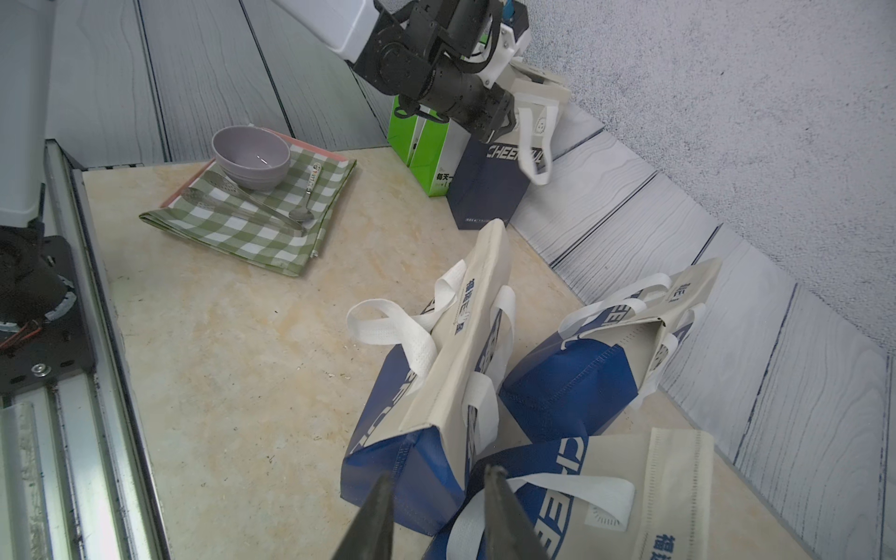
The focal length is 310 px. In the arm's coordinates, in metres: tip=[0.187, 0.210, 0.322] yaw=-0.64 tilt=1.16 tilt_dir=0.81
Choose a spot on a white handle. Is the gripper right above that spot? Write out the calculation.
White handle: pixel (608, 493)
Going straight down, the gripper lands at: (359, 543)
Error right in the image: about 0.141 m
Error up in the image: about 0.018 m
Image right, in the arm's axes = (cos(yaw), sin(yaw)) = (cos(-0.64), sin(-0.64)) = (0.802, -0.597)
Image up, in the arm's axes = (-sin(yaw), cos(yaw)) = (0.597, 0.802)
Move = error right * image right + error up * image up = 0.141 * (0.802, -0.597) + 0.018 * (0.597, 0.802) = (0.124, -0.070) m
New position = tip + move = (0.187, 0.210) + (0.124, -0.070) = (0.311, 0.140) m
Distance to move = sqrt(0.124^2 + (-0.070)^2) = 0.142 m
Lined up (within 0.02 m)? 0.142 >= 0.02, so no
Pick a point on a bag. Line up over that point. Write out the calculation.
Bag: pixel (592, 370)
Going straight down, the gripper lands at: (359, 543)
Error right in the image: about 0.218 m
Error up in the image: about 0.143 m
Image right, in the arm's axes = (cos(yaw), sin(yaw)) = (cos(-0.64), sin(-0.64)) = (0.802, -0.597)
Image up, in the arm's axes = (-sin(yaw), cos(yaw)) = (0.597, 0.802)
Move = error right * image right + error up * image up = 0.218 * (0.802, -0.597) + 0.143 * (0.597, 0.802) = (0.260, -0.015) m
New position = tip + move = (0.187, 0.210) + (0.260, -0.015) = (0.447, 0.195) m
Distance to move = sqrt(0.260^2 + (-0.015)^2) = 0.260 m
Lined up before the move (within 0.02 m)? 0.260 >= 0.02, so no
